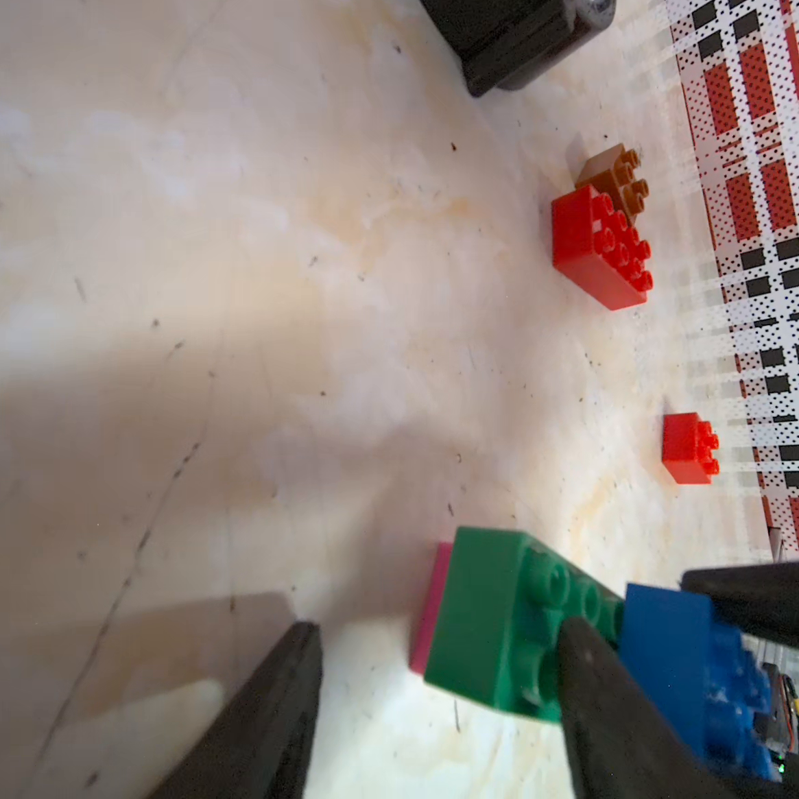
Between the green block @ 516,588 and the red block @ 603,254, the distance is 15.4 centimeters.
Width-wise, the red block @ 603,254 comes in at 3.7 centimeters.
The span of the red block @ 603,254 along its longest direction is 6.8 centimeters.
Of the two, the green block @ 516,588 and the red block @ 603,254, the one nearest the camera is the green block.
